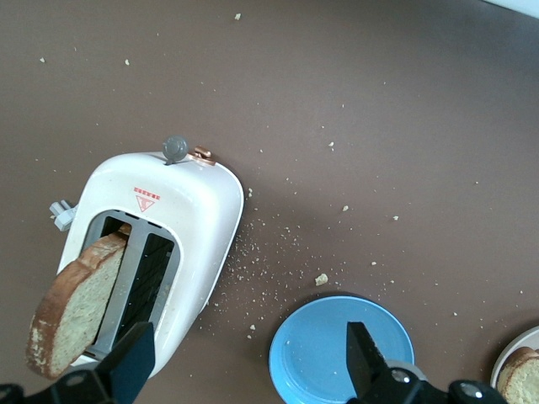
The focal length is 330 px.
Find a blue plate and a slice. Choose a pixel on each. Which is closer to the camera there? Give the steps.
Blue plate: at (307, 353), depth ≈ 46.8 cm
Slice: at (66, 321), depth ≈ 24.3 cm
Depths: 24.3 < 46.8
Answer: slice
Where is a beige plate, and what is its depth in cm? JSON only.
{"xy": [525, 341], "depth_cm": 43.9}
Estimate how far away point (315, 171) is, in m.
0.432
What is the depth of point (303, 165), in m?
0.432
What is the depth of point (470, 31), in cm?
39.4
